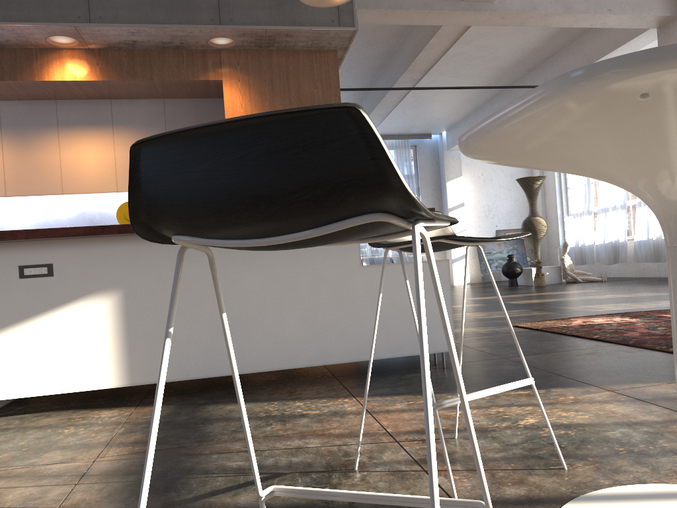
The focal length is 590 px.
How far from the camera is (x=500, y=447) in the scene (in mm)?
2005

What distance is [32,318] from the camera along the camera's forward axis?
3028mm

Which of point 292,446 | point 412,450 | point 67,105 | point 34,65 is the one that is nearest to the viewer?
point 412,450

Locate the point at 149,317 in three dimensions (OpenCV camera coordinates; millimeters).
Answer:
(-1149, 274, 3149)

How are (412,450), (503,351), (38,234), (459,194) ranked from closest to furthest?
(412,450), (38,234), (503,351), (459,194)

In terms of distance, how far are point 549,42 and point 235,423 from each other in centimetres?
862

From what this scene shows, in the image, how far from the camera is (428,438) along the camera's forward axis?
641 millimetres

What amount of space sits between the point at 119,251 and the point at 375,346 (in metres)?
1.50

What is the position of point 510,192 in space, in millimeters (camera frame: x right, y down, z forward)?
(3995, -2034, 15960)

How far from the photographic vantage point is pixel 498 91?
11769 millimetres

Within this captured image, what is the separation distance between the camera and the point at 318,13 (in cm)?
501

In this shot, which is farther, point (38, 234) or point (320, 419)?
point (38, 234)

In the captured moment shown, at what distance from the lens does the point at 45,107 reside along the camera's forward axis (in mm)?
5504

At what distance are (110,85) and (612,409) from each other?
488 centimetres

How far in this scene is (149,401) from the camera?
10.5 feet

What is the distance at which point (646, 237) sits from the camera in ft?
38.5

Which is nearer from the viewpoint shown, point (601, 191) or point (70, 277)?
point (70, 277)

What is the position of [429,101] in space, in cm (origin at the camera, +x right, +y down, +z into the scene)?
(136, -342, 1213)

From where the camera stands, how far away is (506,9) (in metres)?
6.51

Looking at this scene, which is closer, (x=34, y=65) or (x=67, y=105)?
(x=34, y=65)

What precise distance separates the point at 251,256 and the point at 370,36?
6.18 metres

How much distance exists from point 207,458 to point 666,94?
1854mm

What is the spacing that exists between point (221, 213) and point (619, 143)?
0.80 m
